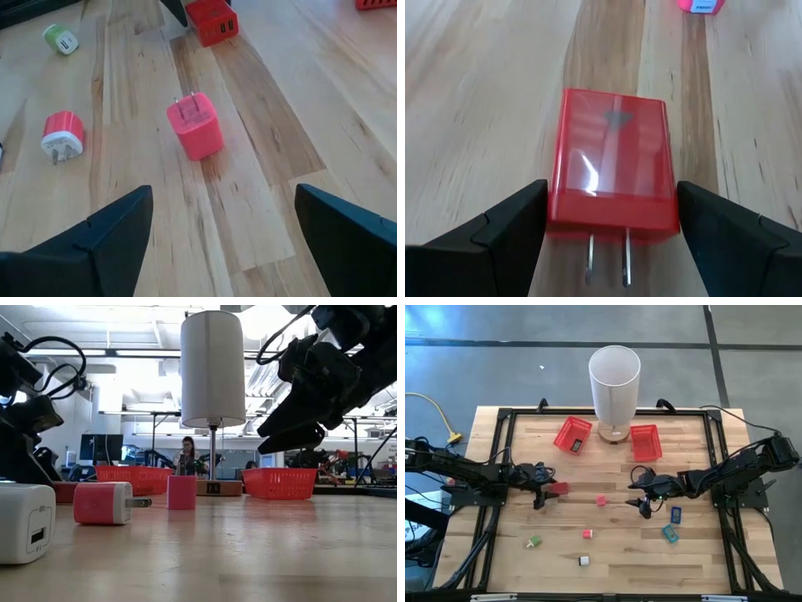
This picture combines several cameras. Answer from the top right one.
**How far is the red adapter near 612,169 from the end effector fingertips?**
1.8 cm

